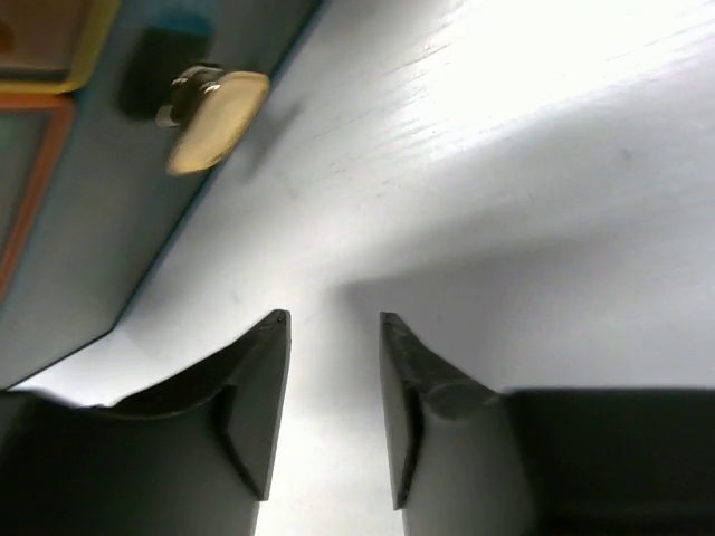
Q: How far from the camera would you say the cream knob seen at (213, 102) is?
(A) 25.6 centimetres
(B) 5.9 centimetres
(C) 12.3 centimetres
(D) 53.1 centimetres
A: (C) 12.3 centimetres
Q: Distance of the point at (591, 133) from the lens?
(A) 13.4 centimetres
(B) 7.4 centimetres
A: (A) 13.4 centimetres
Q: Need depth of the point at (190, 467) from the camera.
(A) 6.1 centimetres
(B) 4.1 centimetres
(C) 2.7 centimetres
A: (A) 6.1 centimetres
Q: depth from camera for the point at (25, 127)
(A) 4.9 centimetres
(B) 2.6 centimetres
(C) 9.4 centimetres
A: (C) 9.4 centimetres
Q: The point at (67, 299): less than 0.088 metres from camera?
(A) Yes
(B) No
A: (B) No
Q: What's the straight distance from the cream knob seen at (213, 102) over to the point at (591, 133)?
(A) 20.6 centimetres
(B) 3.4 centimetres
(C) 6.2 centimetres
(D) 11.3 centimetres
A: (D) 11.3 centimetres
